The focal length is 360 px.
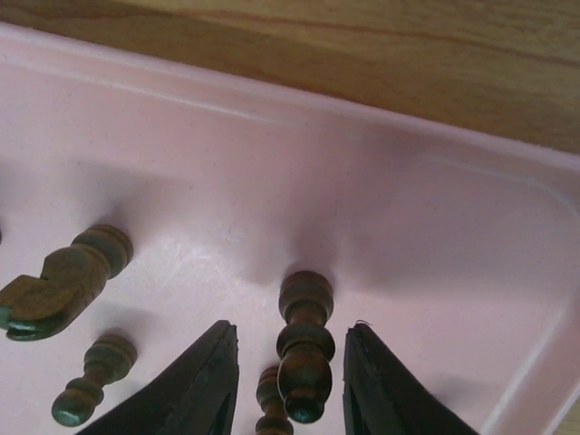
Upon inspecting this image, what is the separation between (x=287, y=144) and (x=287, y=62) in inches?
0.80

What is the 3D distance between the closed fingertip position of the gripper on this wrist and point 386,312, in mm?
33

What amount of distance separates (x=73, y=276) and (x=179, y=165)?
0.04 meters

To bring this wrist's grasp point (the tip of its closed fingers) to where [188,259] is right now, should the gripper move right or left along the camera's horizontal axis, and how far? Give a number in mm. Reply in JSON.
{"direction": "left", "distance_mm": 33}

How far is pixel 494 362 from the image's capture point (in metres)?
0.11

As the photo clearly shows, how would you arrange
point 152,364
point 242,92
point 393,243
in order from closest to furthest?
point 242,92, point 393,243, point 152,364

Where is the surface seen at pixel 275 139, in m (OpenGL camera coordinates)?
(-0.004, 0.021, -0.094)

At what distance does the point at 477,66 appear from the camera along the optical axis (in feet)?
0.28

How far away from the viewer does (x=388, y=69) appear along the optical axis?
0.289 feet

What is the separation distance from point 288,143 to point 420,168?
0.04m

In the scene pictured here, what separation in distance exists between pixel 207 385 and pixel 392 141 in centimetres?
7.0

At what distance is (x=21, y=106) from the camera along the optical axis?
96mm

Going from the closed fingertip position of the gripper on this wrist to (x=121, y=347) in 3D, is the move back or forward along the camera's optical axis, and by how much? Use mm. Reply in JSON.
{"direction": "forward", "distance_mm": 27}

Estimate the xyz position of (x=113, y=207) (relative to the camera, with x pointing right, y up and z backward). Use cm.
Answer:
(-5.3, 0.3, -10.6)

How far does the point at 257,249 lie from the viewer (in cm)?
10.7

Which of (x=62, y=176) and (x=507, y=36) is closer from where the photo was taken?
(x=507, y=36)

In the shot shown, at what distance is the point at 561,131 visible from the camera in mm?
89

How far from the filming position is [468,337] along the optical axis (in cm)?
11.2

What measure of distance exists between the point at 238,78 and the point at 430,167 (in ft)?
0.17

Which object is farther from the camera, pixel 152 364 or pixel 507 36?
pixel 152 364

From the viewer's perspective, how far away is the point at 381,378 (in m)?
0.06

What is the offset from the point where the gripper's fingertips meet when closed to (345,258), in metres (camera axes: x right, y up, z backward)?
(0.015, 0.021, -0.010)

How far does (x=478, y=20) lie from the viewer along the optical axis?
8.2cm

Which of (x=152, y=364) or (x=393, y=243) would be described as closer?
(x=393, y=243)

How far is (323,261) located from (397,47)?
0.06m

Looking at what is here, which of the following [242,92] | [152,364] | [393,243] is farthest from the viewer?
[152,364]

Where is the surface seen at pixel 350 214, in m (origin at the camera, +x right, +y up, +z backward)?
(0.017, 0.001, -0.100)
